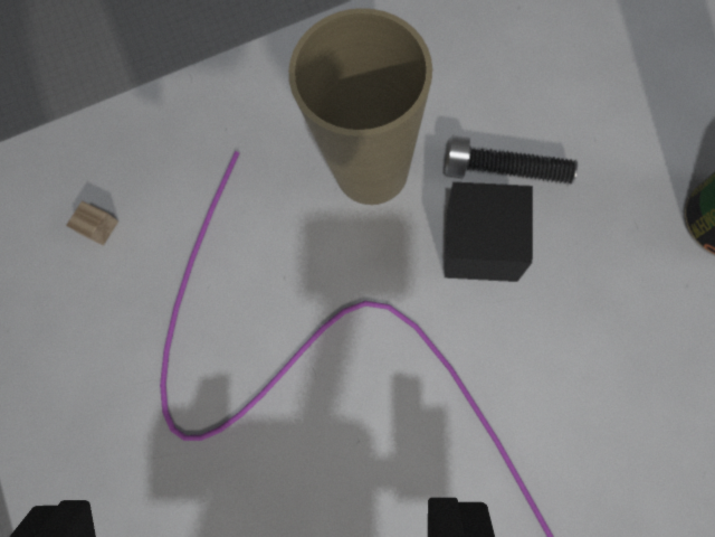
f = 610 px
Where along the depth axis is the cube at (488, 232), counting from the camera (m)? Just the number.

0.330

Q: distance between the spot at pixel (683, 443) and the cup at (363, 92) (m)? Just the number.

0.267

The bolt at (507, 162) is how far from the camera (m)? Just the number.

0.367

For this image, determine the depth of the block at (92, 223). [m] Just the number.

0.376

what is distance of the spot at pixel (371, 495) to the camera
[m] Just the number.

0.342

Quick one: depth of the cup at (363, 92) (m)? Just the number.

0.348

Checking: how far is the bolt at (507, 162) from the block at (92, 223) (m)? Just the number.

0.252

